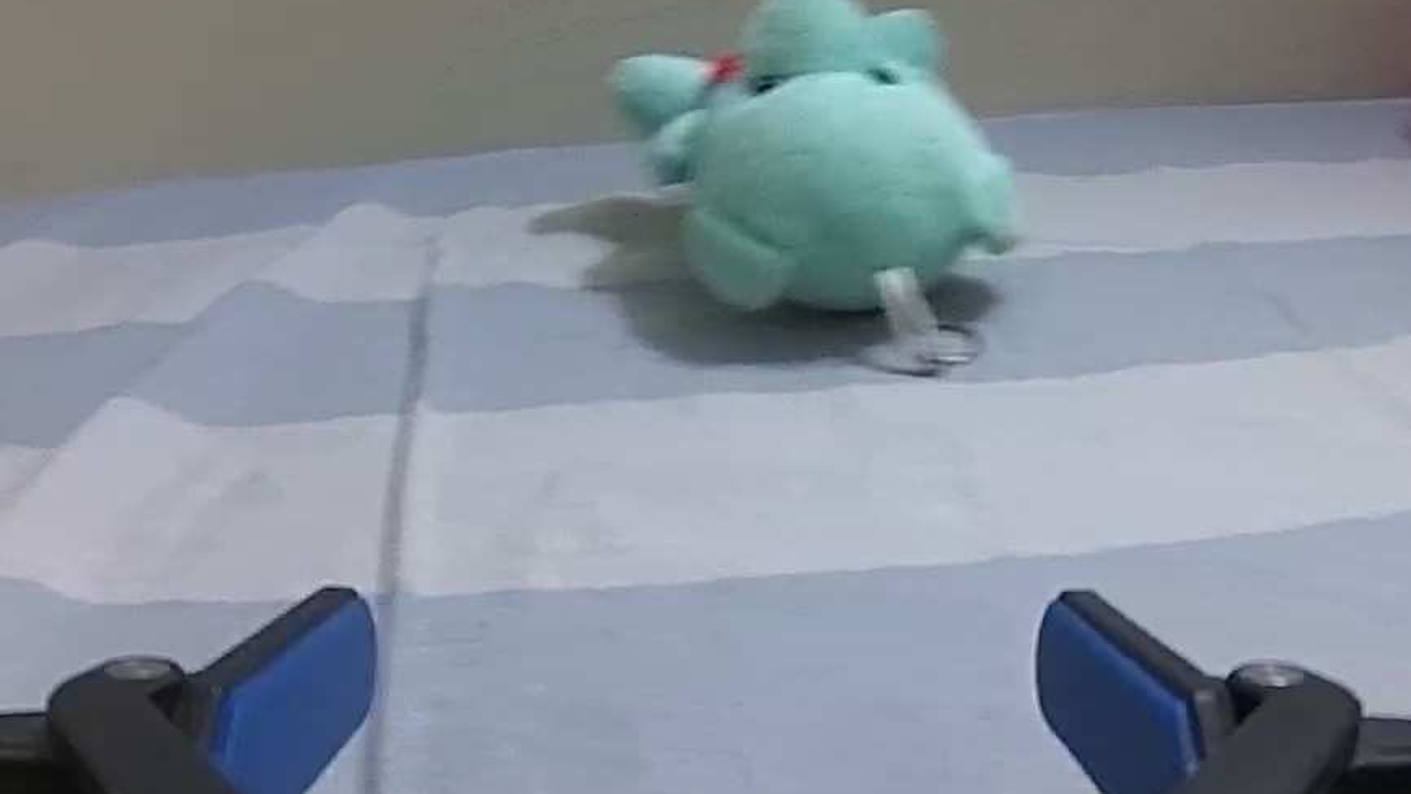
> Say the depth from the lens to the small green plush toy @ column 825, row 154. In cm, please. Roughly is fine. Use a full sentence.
The small green plush toy @ column 825, row 154 has a depth from the camera of 26 cm.
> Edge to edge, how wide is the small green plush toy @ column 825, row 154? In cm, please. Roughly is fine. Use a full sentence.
The breadth of the small green plush toy @ column 825, row 154 is about 7 cm.
